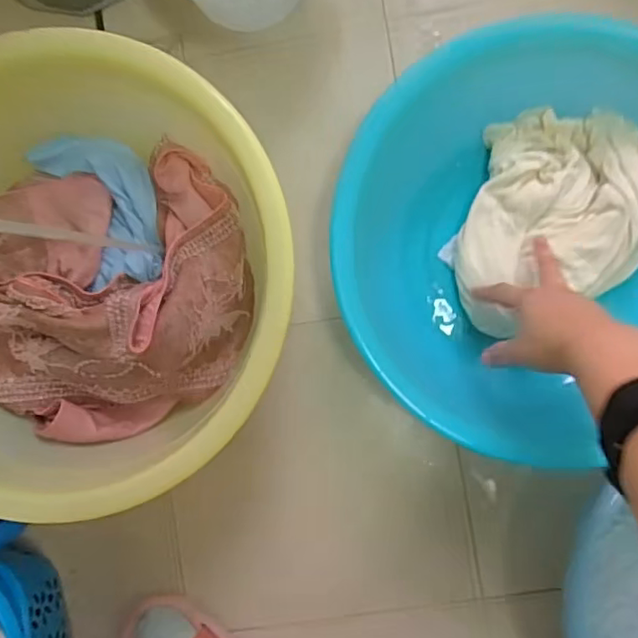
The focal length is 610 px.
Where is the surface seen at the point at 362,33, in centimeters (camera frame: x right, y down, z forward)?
(4.7, -30.7, 64.5)

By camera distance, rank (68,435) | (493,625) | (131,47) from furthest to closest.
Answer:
(493,625) → (68,435) → (131,47)

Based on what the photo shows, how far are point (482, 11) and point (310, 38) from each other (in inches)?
7.56

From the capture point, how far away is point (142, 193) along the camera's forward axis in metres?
0.585

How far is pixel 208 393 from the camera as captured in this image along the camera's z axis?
0.590 metres

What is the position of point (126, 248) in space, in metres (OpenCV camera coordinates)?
(-0.182, -0.068, 0.574)

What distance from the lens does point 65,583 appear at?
0.622 metres

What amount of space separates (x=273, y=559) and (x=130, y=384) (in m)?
0.249

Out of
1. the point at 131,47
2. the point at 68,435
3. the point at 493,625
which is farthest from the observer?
the point at 493,625

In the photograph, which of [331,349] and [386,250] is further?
[331,349]

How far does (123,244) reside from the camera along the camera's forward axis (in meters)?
0.577

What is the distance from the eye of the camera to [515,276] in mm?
573

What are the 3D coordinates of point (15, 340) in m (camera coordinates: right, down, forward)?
(-0.283, 0.019, 0.565)

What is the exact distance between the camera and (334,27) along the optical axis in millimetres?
652

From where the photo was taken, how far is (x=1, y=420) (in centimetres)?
57.2

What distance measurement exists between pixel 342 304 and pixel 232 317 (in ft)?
0.374

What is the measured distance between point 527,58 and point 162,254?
14.97 inches

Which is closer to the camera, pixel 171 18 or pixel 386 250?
pixel 386 250

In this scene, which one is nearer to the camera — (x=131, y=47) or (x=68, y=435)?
(x=131, y=47)

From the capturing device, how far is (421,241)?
60.5cm

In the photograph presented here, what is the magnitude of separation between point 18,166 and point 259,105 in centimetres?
25.7

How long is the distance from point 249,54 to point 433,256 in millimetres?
302

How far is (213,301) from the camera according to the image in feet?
1.804
